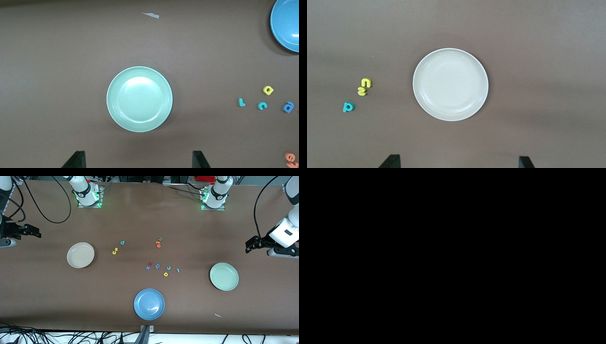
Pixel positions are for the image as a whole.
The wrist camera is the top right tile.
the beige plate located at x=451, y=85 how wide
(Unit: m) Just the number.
0.200
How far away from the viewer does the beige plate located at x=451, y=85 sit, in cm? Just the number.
54.9
